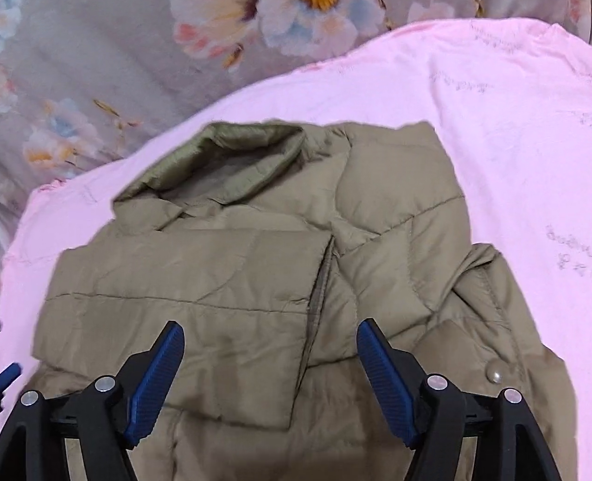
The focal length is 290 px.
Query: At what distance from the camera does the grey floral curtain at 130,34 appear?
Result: Roughly 33.8 centimetres from the viewpoint.
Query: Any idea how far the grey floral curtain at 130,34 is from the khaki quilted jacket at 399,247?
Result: That's roughly 52.7 centimetres.
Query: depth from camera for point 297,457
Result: It's 11.3 centimetres away.
